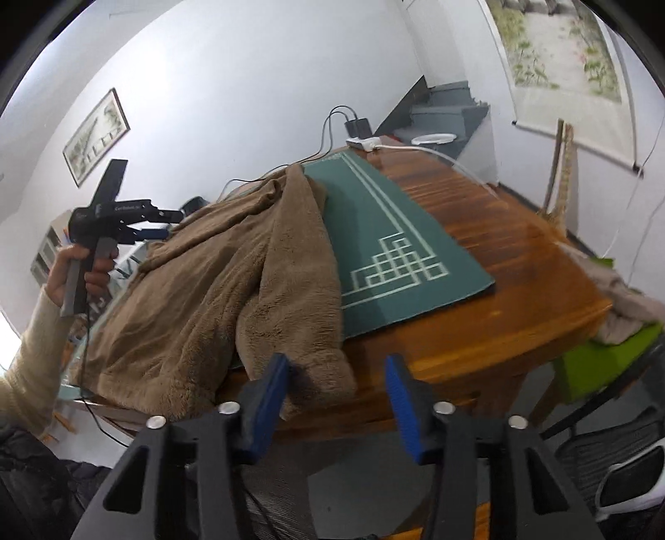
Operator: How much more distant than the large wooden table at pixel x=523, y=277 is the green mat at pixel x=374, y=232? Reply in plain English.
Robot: The extra depth of the green mat at pixel x=374, y=232 over the large wooden table at pixel x=523, y=277 is 11.9 cm.
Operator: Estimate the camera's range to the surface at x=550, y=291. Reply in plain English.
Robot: The estimated depth of the surface at x=550, y=291 from the camera is 14.0 cm.
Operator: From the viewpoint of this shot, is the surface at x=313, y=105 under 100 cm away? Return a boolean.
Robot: False
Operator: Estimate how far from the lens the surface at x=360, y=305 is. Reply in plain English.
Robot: Along the camera's viewing axis, the surface at x=360, y=305 is 19.8 cm out.
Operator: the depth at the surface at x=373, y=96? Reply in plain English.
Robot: The camera sees the surface at x=373, y=96 at a depth of 172.8 cm.
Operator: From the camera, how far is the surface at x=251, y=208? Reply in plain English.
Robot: The estimated depth of the surface at x=251, y=208 from the camera is 45.0 cm.
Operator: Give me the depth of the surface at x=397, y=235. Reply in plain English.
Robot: From the viewpoint of this photo, the surface at x=397, y=235 is 25.7 cm away.
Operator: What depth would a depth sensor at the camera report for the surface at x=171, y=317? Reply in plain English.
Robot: The camera is separated from the surface at x=171, y=317 by 27.8 cm.
